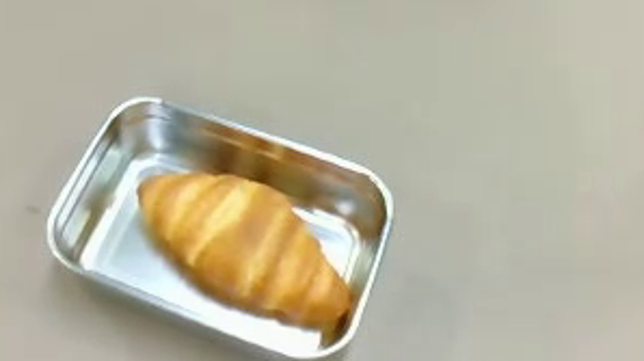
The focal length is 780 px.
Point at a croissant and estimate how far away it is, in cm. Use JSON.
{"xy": [227, 230], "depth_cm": 46.0}
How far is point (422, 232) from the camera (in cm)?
51.2
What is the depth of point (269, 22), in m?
0.598
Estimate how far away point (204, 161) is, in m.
0.513
